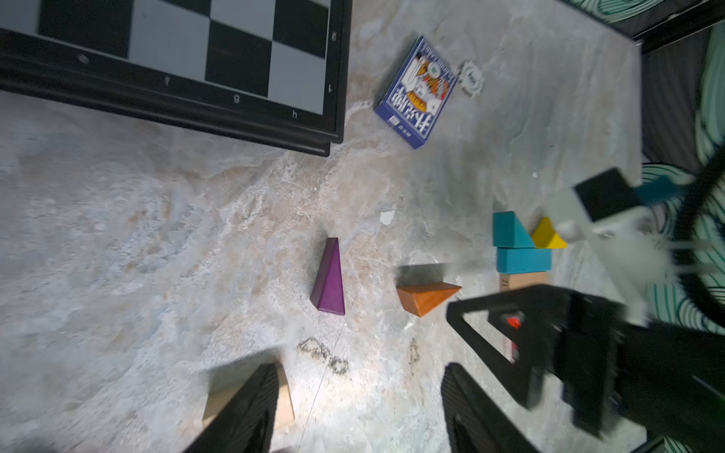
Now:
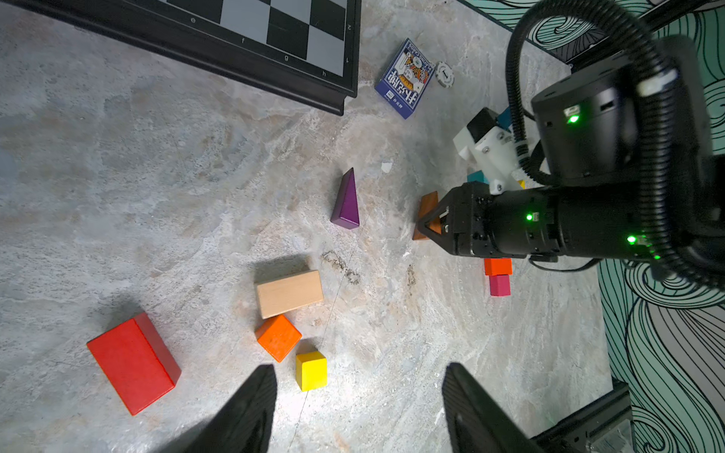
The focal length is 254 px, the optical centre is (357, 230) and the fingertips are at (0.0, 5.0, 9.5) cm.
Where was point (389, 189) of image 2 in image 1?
[389, 246]
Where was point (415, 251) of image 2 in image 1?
[420, 320]
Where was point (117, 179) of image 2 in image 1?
[8, 290]
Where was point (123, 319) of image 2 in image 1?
out of view
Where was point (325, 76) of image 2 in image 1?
[297, 118]
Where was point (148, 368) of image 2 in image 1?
out of view
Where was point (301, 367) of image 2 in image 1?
out of view
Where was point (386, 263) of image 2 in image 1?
[383, 341]
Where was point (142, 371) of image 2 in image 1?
out of view
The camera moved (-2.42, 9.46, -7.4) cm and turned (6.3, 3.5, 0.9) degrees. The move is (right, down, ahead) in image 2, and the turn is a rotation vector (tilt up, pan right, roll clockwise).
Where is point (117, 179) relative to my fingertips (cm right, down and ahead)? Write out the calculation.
In image 1: (8, 290)
Lens distortion: small
Corrected for the turn = (8, 290) rotated by (-6.3, -3.5, -0.9) degrees = (-54, 334)
Disparity in x = -54 − 117 = -171 px
Pixels from centre = -54 − 357 = -411 px
Depth = (focal length × move right − pixels from centre × move ahead) ÷ disparity = (254 × (-2.42) − (-411) × (-7.4)) ÷ (-171) = (-614.68 − 3041.4) ÷ (-171) = -3656.08 ÷ (-171) = 21.4 cm
Right of the camera ≈ -20.2 cm
Down from the camera ≈ -4.1 cm
Offset = (right, down, depth) − fingertips = (-20.2, -4.1, 21.4) − (0.0, 5.0, 9.5) = (-20.2, -9.1, 11.9) cm
Is that point where the fingertips would close? no
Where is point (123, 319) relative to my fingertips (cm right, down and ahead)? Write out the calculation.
In image 1: out of view, so can't triangulate
Estimated depth ≈ 20.5 cm
Right of the camera ≈ -18.9 cm
Down from the camera ≈ 6.7 cm
Offset = (right, down, depth) − fingertips = (-18.9, 6.7, 20.5) − (0.0, 5.0, 9.5) = (-18.9, 1.7, 11.0) cm
Is that point where the fingertips would close? no
